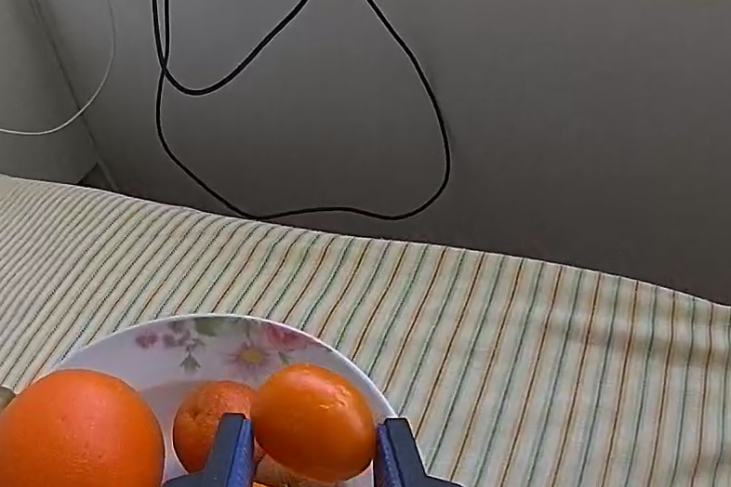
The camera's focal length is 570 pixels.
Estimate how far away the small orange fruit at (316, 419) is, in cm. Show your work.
Real span: about 2.2 cm
Edges: (292, 469), (339, 376)
Span in the image = sqrt((339 - 292)^2 + (469 - 376)^2) = 104 px
Depth = focal length * real span / span in the image = 570 * 2.2 / 104 = 12.1 cm
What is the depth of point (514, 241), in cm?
47.8
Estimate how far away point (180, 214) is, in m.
0.338
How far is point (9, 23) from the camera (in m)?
0.500
